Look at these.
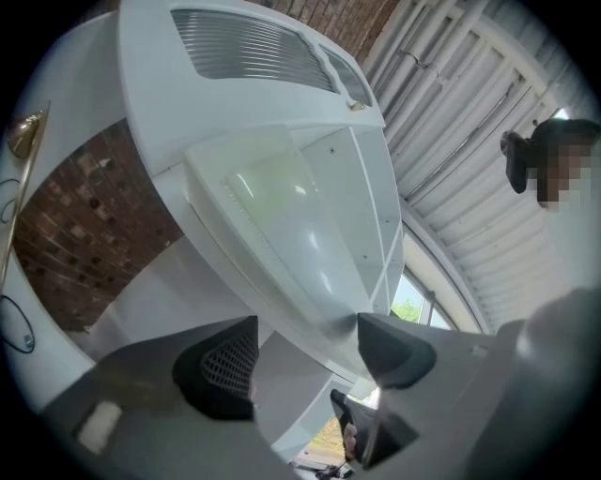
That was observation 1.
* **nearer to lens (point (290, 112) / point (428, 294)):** point (290, 112)
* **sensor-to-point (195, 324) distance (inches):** 19.5
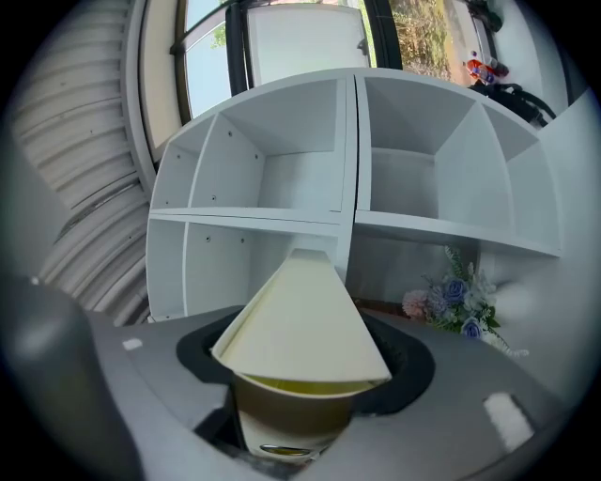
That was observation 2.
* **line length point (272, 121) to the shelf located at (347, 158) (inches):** 10.6
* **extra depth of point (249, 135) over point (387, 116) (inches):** 4.6
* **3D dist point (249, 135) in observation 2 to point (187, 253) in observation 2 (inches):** 14.0
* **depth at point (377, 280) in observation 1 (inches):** 14.1
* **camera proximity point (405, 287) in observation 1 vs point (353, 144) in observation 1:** point (353, 144) in observation 1
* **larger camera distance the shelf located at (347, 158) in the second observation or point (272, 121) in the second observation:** point (272, 121) in the second observation
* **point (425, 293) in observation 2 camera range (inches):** 8.9
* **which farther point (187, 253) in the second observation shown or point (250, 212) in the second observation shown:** point (187, 253) in the second observation shown
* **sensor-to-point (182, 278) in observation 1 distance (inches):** 21.5
